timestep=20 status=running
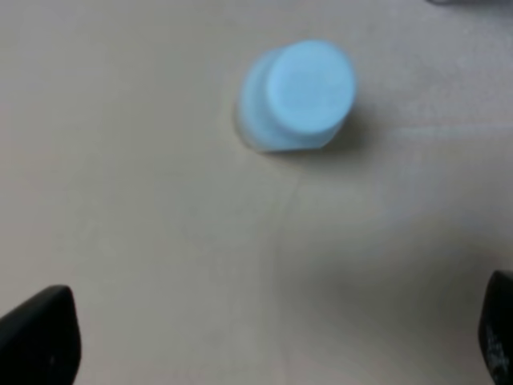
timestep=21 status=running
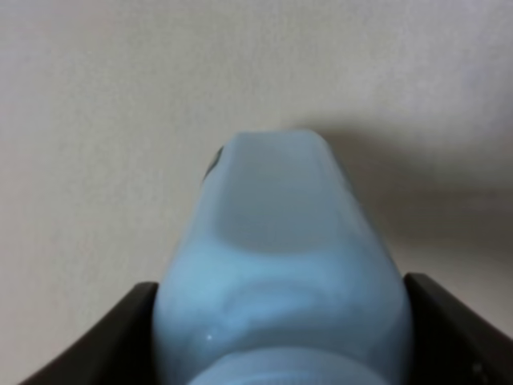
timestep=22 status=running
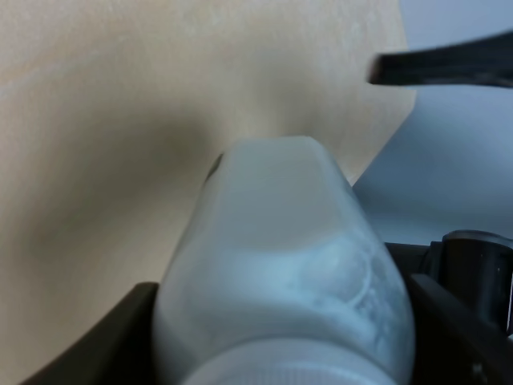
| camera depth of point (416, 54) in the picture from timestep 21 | 0.251 m |
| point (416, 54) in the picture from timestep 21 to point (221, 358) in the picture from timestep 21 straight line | 0.212 m |
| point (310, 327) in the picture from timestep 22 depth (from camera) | 0.088 m |
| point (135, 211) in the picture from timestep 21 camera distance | 0.278 m |
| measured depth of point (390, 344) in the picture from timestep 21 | 0.092 m |
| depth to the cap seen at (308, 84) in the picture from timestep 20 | 0.192 m |
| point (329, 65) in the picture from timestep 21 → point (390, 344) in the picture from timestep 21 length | 0.188 m |
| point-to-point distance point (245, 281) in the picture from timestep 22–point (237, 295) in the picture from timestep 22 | 0.003 m |
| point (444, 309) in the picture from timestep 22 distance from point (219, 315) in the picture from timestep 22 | 0.044 m |
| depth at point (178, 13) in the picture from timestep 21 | 0.248 m |
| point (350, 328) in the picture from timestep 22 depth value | 0.093 m |
